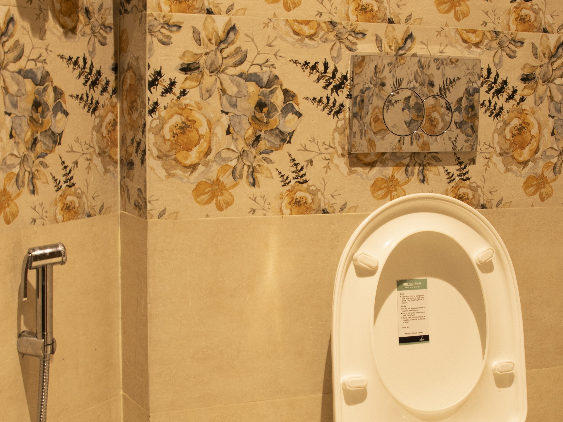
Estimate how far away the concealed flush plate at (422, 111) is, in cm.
155.8
